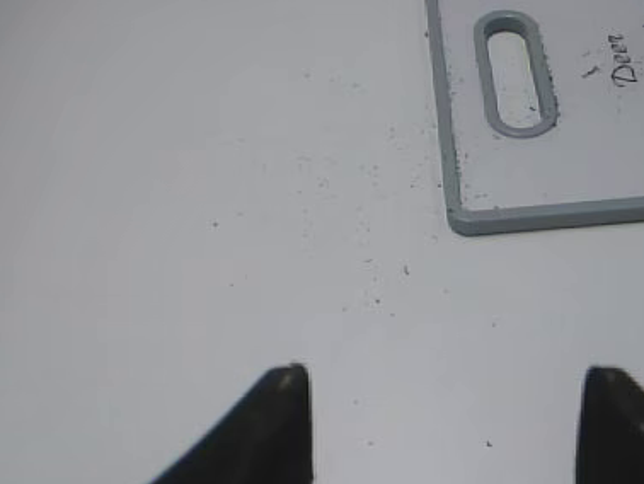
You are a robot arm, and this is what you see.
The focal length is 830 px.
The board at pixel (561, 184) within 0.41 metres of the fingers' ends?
Yes.
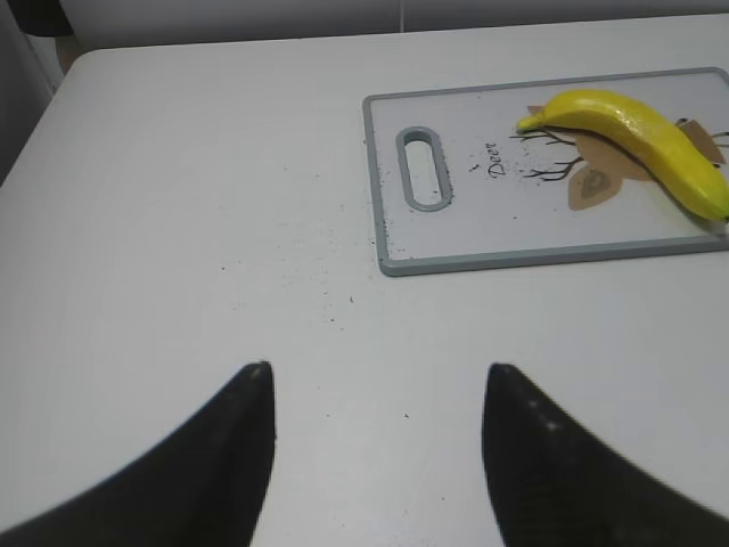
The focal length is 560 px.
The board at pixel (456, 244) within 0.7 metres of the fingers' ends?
Yes.
